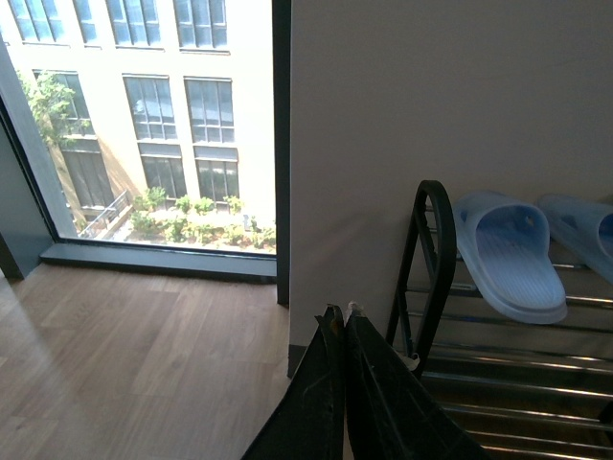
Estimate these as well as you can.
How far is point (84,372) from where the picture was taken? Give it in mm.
About 900 mm
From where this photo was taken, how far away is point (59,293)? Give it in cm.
About 113.1 cm
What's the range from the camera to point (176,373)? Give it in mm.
About 894 mm
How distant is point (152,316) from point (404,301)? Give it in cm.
About 74.0 cm
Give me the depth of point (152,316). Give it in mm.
About 1055 mm
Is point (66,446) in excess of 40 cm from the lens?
Yes
